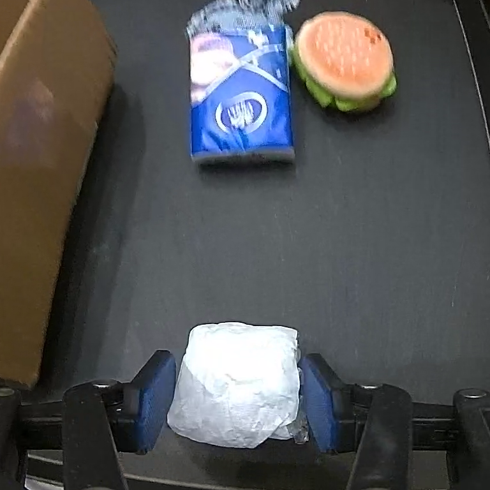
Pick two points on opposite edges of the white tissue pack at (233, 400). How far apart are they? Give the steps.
True size ≈ 3.8 cm
Endpoints: (230, 447), (240, 323)
Size in pixels = √((240 - 230)² + (447 - 323)²) = 124 px
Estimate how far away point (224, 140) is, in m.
0.229
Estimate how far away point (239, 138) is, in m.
0.228
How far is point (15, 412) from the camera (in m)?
0.082
